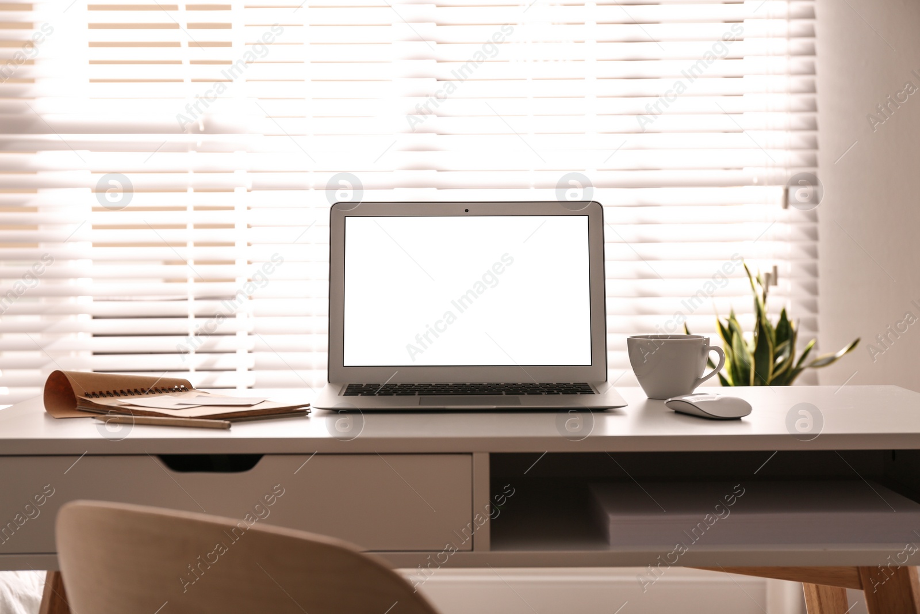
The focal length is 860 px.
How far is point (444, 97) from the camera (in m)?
1.547
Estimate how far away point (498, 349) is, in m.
1.029
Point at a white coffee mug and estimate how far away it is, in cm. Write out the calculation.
Pixel: (671, 363)
Endpoints: (630, 363), (724, 362)
Span in the image = √((724 − 630)² + (363 − 362)²) = 94 px
Actual span ≈ 10.7 cm
Distance = focal length × actual span / span in the image = 860 × 10.7 / 94 = 97.9 cm
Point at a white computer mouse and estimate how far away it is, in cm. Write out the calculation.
Pixel: (709, 406)
Endpoints: (664, 402), (750, 409)
Span in the image = √((750 − 664)² + (409 − 402)²) = 86 px
Actual span ≈ 8.6 cm
Distance = focal length × actual span / span in the image = 860 × 8.6 / 86 = 86.0 cm
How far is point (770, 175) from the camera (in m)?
1.543
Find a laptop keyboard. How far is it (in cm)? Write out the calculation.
Pixel: (464, 389)
Endpoints: (346, 389), (591, 389)
Span in the image = 591 − 346 = 245 px
Actual span ≈ 28.0 cm
Distance = focal length × actual span / span in the image = 860 × 28.0 / 245 = 98.3 cm
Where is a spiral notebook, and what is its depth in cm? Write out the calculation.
Pixel: (149, 399)
Endpoints: (46, 389), (307, 410)
Span in the image = √((307 − 46)² + (410 − 389)²) = 262 px
Actual span ≈ 27.7 cm
Distance = focal length × actual span / span in the image = 860 × 27.7 / 262 = 90.9 cm
